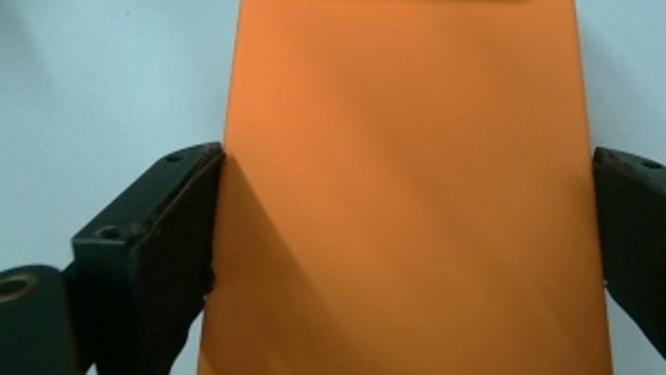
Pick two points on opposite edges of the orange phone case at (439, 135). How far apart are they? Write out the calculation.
Real size ≈ 6.5 cm
Opposite edges: (226, 135), (588, 135)
Size in pixels = 588 - 226 = 362 px
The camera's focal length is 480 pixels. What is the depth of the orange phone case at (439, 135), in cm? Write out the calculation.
Distance = focal length * real size / size in pixels = 480 * 6.5 / 362 = 8.6 cm
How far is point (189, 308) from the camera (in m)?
0.07
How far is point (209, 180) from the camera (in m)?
0.08
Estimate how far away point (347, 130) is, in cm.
8.6
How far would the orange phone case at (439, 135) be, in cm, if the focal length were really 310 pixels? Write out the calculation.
Distance = focal length * real size / size in pixels = 310 * 6.5 / 362 = 5.6 cm
